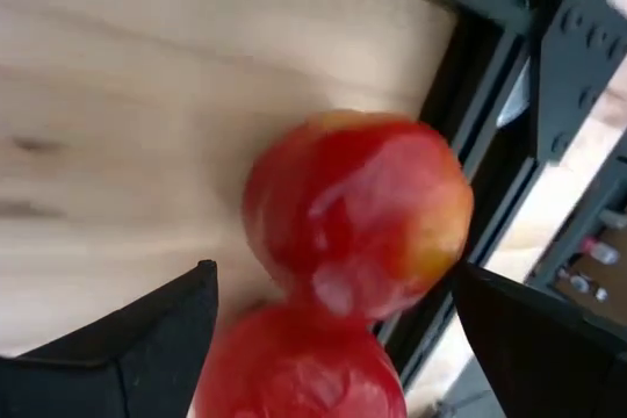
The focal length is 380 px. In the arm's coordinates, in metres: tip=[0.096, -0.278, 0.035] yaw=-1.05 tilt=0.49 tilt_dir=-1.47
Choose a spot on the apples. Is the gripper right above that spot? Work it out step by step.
Apples: at (361, 221)
Going straight down, the gripper lands at: (342, 273)
Offset right in the picture ≈ 0.002 m
Offset up in the picture ≈ 0.021 m
Picture right, in the arm's axes = (cos(yaw), sin(yaw)) = (cos(-1.05), sin(-1.05)) = (0.498, -0.867)
Picture up, in the arm's axes = (-sin(yaw), cos(yaw)) = (0.867, 0.498)
Move = offset right · picture right + offset up · picture up = 0.002 · (0.498, -0.867) + 0.021 · (0.867, 0.498) = (0.019, 0.009) m
New position = tip + move = (0.096, -0.278) + (0.019, 0.009) = (0.115, -0.269) m
Distance to move = √(0.019² + 0.009²) = 0.021 m
Lined up (within 0.02 m)? 0.021 ≥ 0.02, so no
